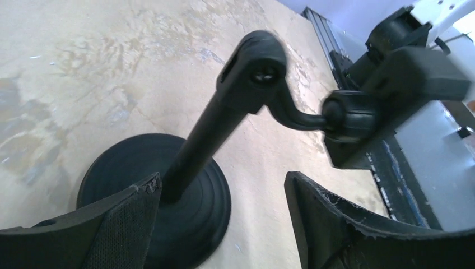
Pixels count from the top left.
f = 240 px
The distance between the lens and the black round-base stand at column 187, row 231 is 6.7 in.
